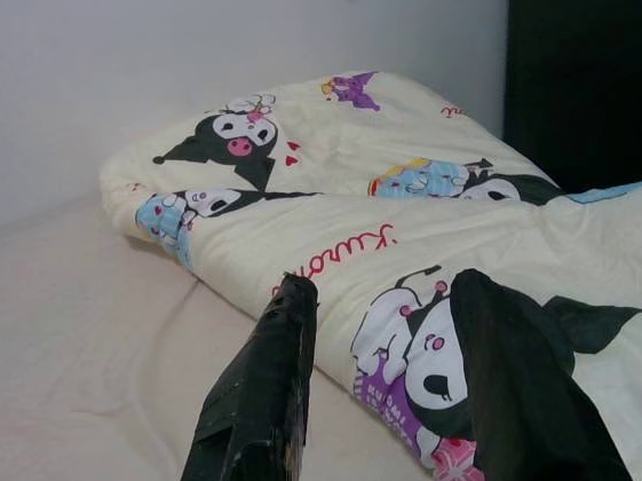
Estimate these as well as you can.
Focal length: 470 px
The spot at (93, 462) is how far from the spot at (565, 238)? (Unit: cm)
53.7
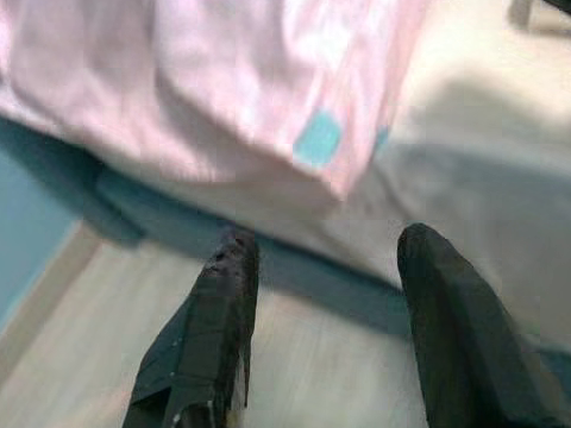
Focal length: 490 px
The spot at (319, 19) is how far from the spot at (148, 366)? (Unit: cm)
20.4
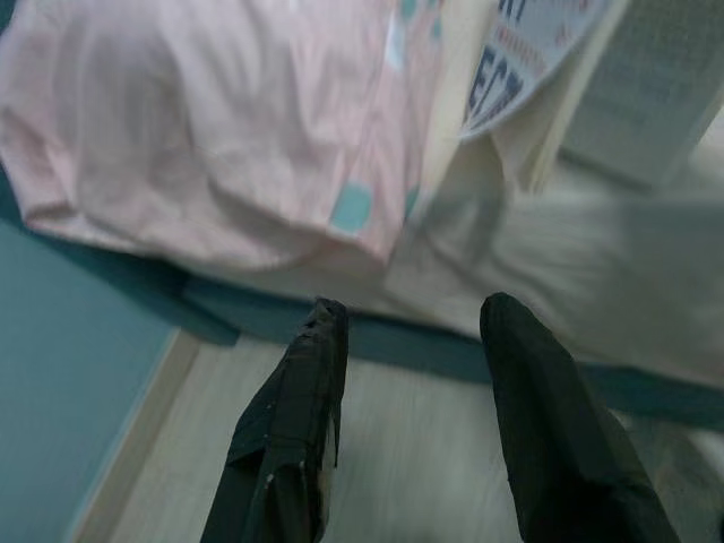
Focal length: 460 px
The spot at (327, 72) is how far from the spot at (566, 283)? (Unit: cm)
20.6
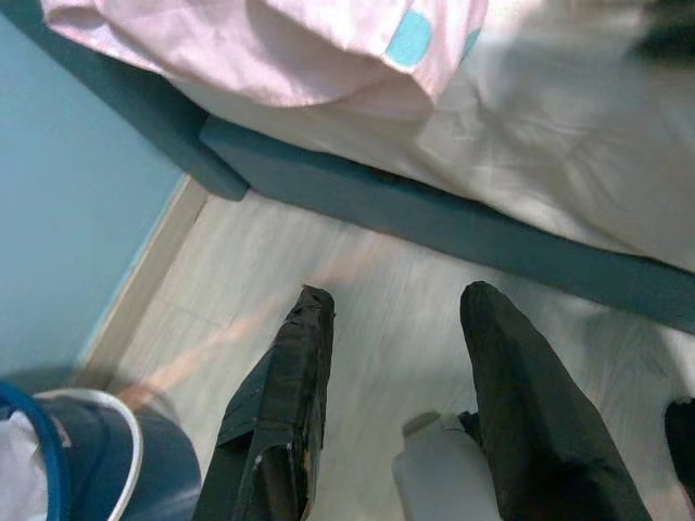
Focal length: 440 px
The spot at (138, 223) is how far from the spot at (140, 328)? (Unit: cm)
18.8
